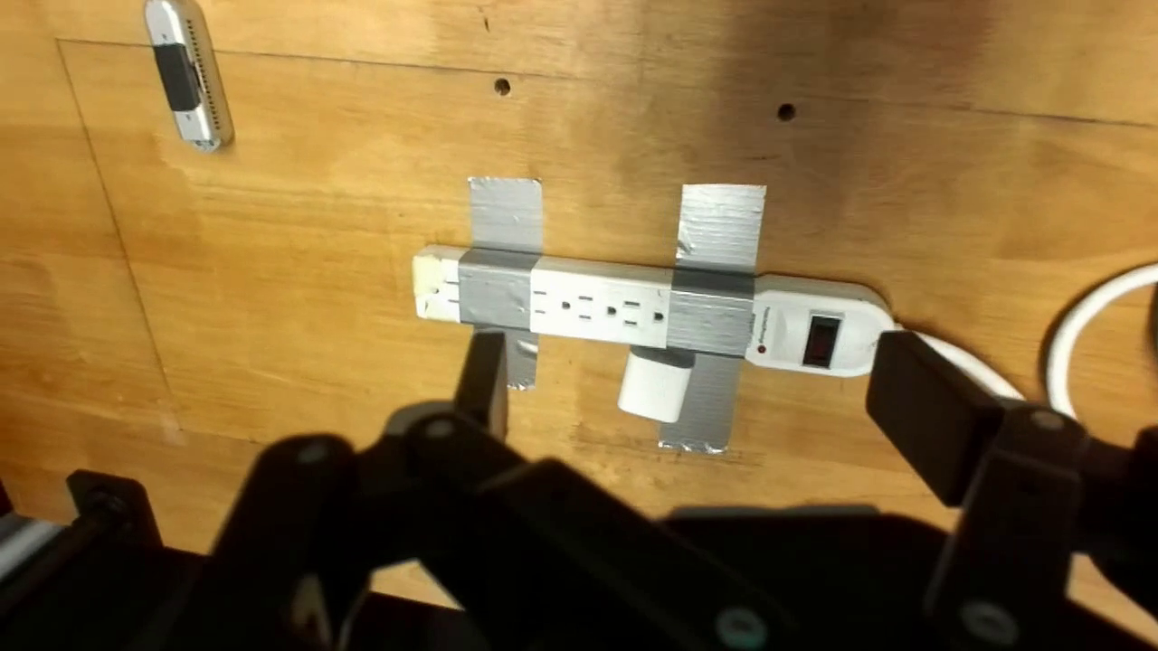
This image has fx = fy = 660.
> Estimate the true distance between the dark rocker switch seen at (x=822, y=340) and the white power strip seen at (x=596, y=302). Tell me briefly.
The distance is about 13.2cm.
> Quick check: width of the charging adaptor? Tell me briefly.
About 4.0cm across.
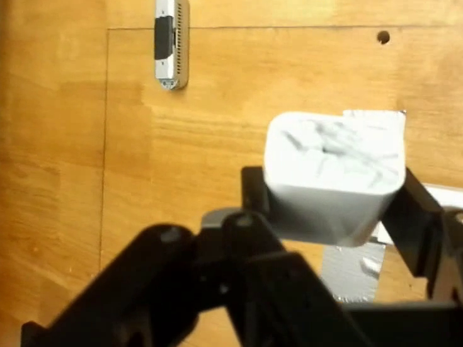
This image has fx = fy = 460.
> Quick check: width of the adaptor? Tell me briefly.
About 4.3cm across.
